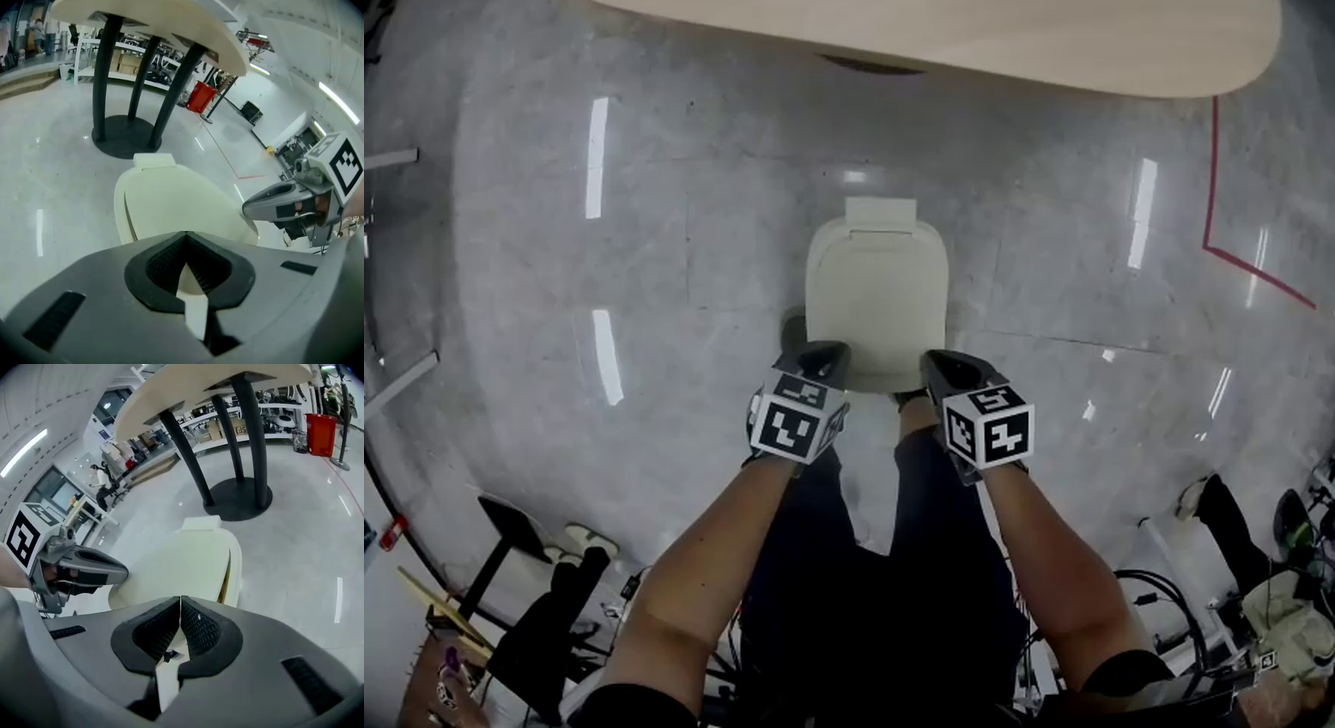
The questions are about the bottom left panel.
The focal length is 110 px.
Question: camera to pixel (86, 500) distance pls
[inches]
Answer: Somewhere near 47.2 in.

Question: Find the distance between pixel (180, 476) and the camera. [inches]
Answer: That's 58.4 in.

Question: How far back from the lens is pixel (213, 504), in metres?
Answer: Depth: 0.851 m.

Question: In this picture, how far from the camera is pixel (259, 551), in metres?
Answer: Pixel (259, 551) sits about 0.532 m away.

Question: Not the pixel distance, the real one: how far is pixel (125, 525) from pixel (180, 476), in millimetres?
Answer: Around 1147 mm.

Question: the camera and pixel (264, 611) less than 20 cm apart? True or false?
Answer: false

